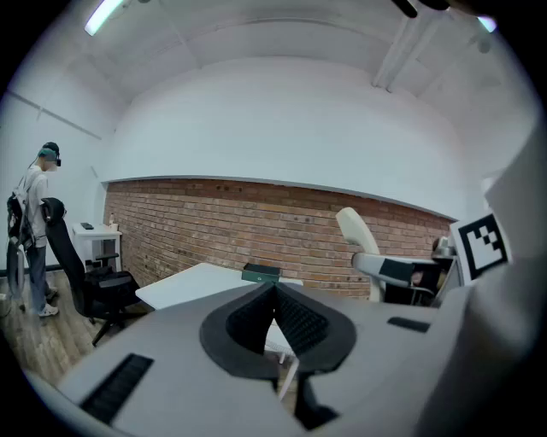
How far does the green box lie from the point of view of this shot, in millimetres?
The camera is 788 mm from the green box.
